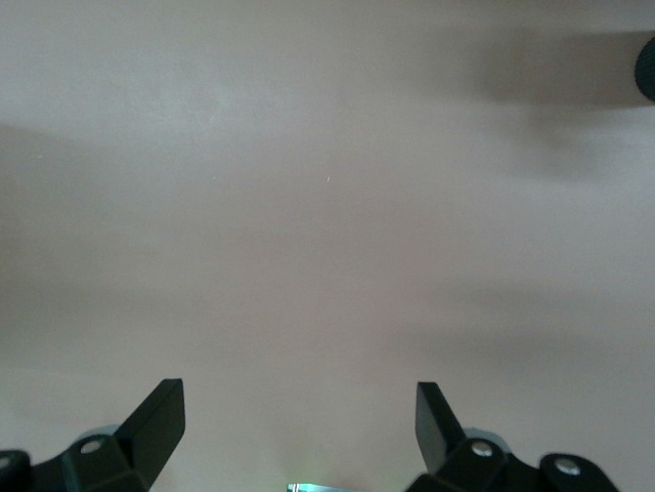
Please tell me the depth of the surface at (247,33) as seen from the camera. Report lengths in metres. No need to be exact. 0.56 m
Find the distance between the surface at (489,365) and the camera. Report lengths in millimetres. 627 mm
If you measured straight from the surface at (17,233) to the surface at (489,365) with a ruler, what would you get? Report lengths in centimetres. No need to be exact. 79 cm
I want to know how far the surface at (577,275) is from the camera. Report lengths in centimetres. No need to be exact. 59 cm
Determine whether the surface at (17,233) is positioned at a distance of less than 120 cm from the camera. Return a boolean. true
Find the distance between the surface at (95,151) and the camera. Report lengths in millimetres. 604 mm
